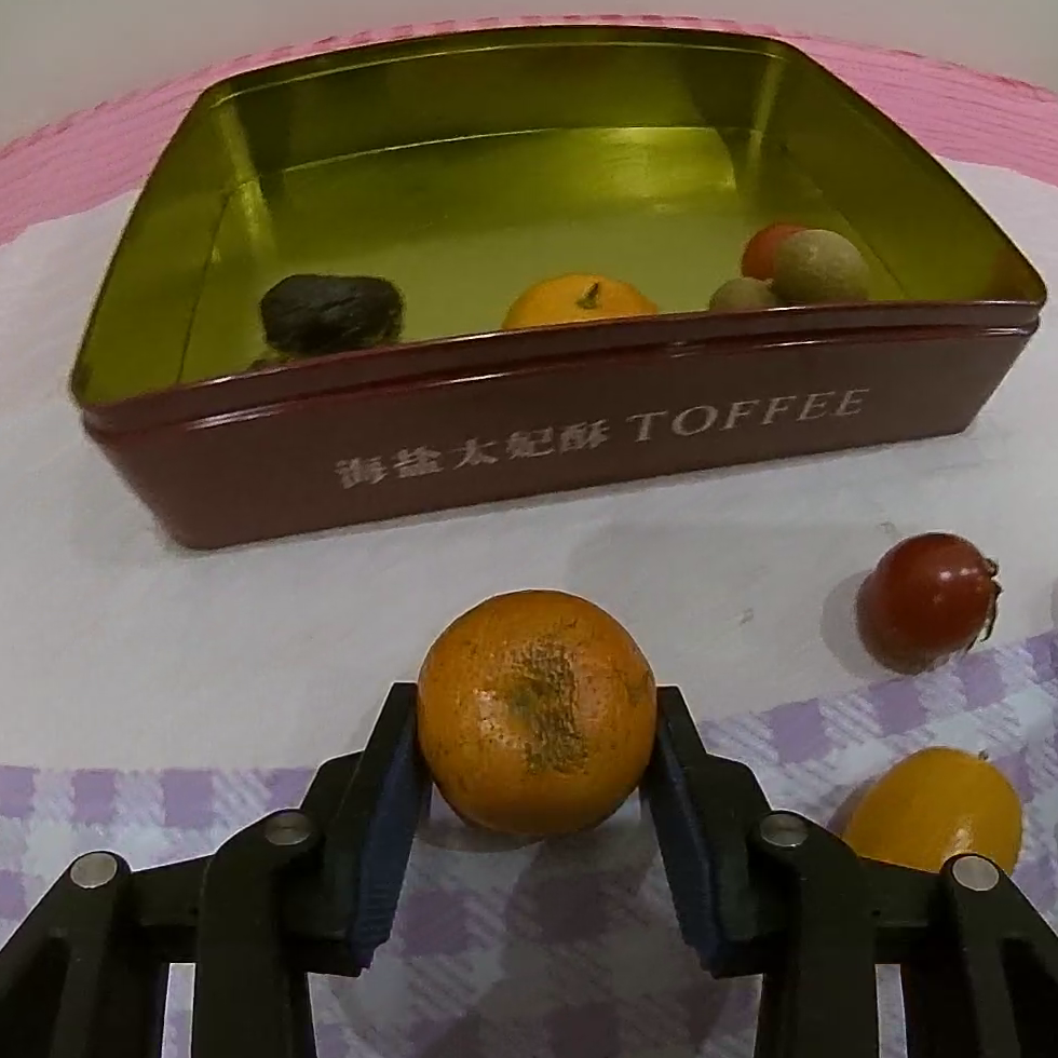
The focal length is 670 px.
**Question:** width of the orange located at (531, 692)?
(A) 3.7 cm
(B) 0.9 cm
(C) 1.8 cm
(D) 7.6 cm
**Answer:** (A) 3.7 cm

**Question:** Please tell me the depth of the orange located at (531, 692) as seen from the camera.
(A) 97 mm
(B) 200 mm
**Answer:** (A) 97 mm

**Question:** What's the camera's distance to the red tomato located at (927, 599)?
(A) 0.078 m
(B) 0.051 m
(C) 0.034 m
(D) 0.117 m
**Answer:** (D) 0.117 m

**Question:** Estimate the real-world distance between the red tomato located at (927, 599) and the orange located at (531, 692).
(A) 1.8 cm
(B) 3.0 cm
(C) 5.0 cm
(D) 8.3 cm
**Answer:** (D) 8.3 cm

